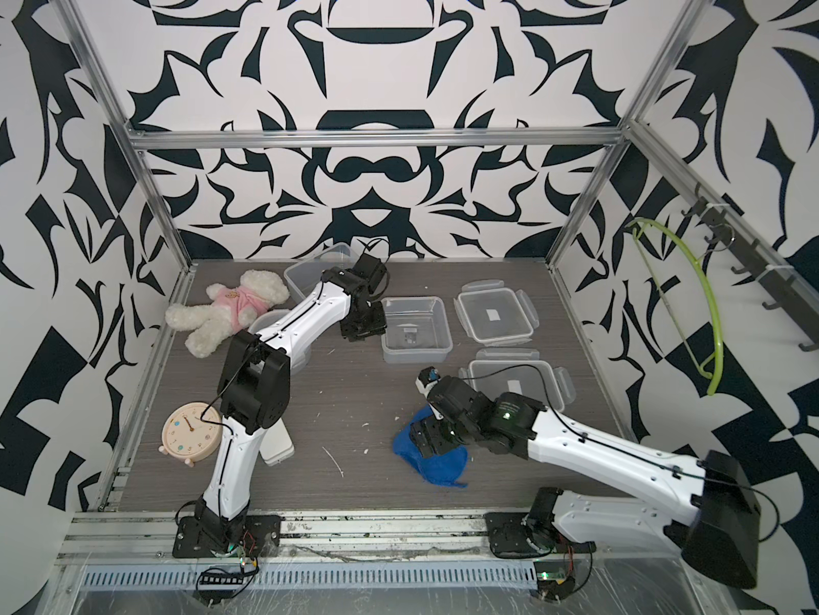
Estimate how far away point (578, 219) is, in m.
1.12
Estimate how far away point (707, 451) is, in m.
0.45
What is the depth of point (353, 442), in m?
0.87
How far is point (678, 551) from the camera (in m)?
0.47
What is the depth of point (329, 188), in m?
1.07
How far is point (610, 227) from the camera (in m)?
1.00
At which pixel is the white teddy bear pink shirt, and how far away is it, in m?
(230, 310), 0.994 m
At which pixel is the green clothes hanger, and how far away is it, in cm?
(703, 370), 71.0 cm
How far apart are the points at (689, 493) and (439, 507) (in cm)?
46.1
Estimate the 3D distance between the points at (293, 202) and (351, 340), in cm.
47.2
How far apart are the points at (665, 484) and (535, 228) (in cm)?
89.1
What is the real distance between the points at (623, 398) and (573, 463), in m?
0.60
